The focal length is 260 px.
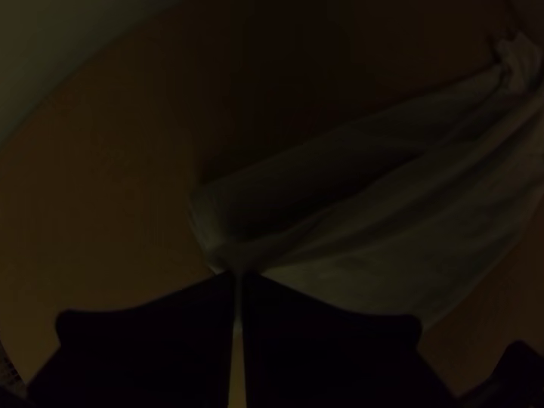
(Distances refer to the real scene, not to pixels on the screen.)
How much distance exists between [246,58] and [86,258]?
22.2cm

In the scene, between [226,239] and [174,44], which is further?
[174,44]

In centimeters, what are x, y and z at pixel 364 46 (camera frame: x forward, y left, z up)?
(20.8, -9.4, 15.1)

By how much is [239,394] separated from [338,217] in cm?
15.1

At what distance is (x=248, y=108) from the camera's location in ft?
0.641

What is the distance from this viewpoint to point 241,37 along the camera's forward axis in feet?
0.668

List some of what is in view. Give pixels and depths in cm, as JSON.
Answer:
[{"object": "t-shirt", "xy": [375, 218], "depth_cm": 16.7}]

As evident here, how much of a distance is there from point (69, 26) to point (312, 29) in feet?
0.766

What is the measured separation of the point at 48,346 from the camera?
16.4 cm

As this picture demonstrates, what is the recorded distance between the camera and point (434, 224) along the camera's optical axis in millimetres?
172

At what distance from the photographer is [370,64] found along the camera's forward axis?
8.10 inches

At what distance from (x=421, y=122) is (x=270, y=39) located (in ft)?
0.489

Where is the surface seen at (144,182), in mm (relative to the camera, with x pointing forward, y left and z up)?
(186, 99, 17)

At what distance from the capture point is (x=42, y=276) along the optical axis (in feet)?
0.565

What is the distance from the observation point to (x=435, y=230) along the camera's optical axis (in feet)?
0.565

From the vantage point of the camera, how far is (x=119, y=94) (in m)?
0.194

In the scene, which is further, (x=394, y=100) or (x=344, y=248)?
(x=394, y=100)
